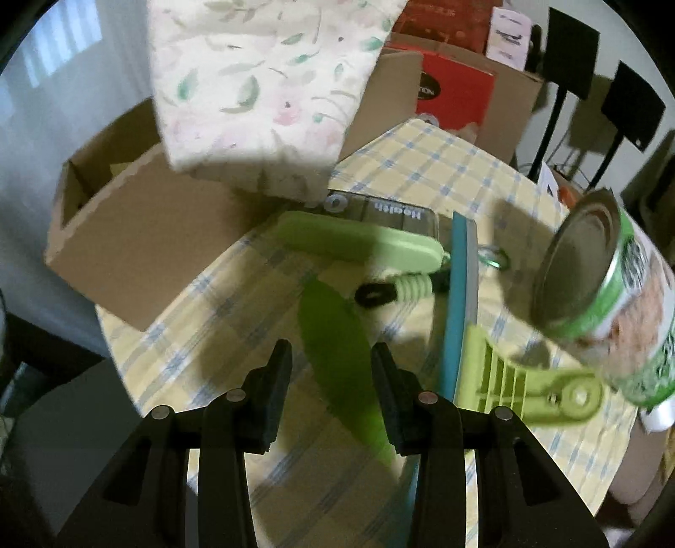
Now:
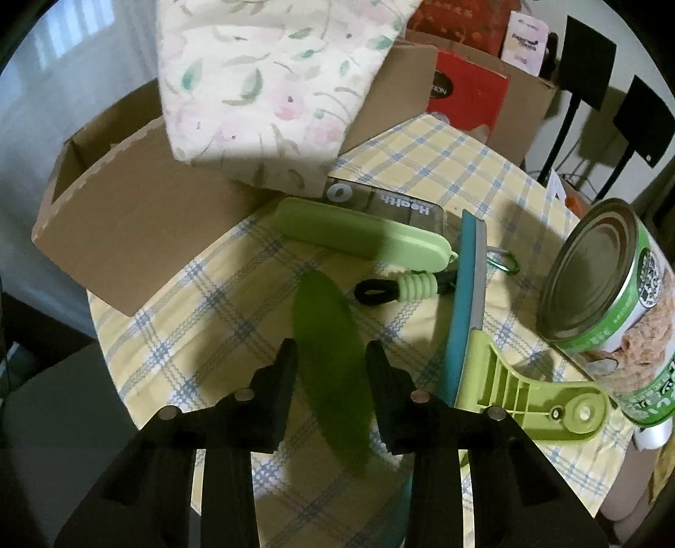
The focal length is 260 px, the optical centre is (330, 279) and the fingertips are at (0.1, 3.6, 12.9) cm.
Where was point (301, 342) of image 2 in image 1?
[308, 346]
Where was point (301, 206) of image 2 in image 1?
[300, 218]
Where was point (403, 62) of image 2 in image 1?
[389, 68]
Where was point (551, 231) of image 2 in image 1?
[541, 225]
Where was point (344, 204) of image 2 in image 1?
[340, 214]
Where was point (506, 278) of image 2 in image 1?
[499, 274]
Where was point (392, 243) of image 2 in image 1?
[387, 248]
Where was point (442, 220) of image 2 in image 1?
[434, 223]
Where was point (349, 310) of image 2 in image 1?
[352, 313]
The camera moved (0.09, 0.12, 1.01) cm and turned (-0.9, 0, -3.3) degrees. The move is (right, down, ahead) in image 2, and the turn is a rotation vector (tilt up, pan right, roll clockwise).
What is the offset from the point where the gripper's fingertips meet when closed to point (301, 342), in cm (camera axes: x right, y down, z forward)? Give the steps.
Same point in image 1: (308, 346)
Lens distortion: small
With the camera's turn undone = (308, 346) rotated by (0.9, 0, 3.3) degrees = (304, 340)
Disparity in x = 304 - 301 = 3 px, too small to triangulate
Depth by eye ≈ 12.6 cm
Right of the camera = (x - centre x) × depth / focal length = (301 - 330) × 12.6 / 260 = -1.4 cm
Down from the camera = (y - centre y) × depth / focal length = (342 - 279) × 12.6 / 260 = 3.1 cm
Offset = (right, down, depth) - fingertips = (-1.4, 3.1, 12.6) - (0.1, 3.6, 12.9) = (-1.5, -0.5, -0.3) cm
Between the fingers? yes
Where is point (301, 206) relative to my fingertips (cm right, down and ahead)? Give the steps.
Same point in image 1: (300, 218)
Lens distortion: small
With the camera's turn undone = (300, 218) rotated by (0.9, 0, 3.3) degrees = (304, 212)
Disparity in y = 212 - 206 = 6 px, too small to triangulate
Depth by eye ≈ 14.3 cm
Right of the camera ≈ -1.6 cm
Down from the camera ≈ -4.2 cm
Offset = (right, down, depth) - fingertips = (-1.6, -4.2, 14.3) - (0.1, 3.6, 12.9) = (-1.7, -7.8, 1.4) cm
Between the fingers? no
